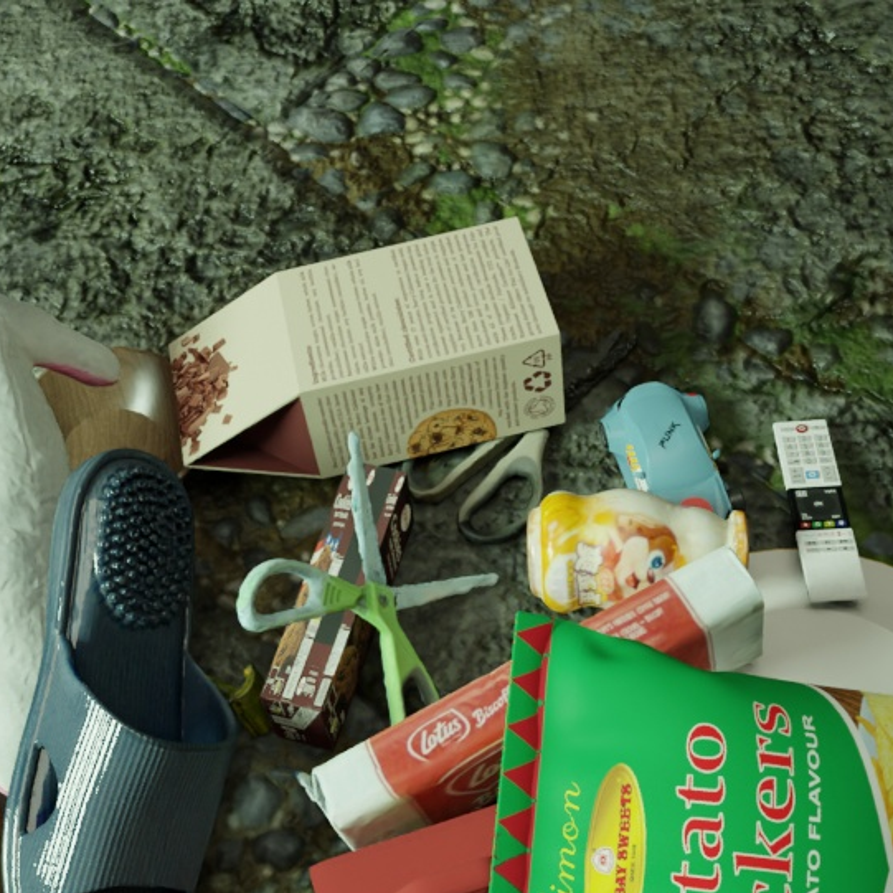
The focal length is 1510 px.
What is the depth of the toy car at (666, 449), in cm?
81.2
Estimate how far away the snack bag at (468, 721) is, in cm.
71.4
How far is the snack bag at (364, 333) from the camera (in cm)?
83.4
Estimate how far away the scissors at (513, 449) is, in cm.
84.7
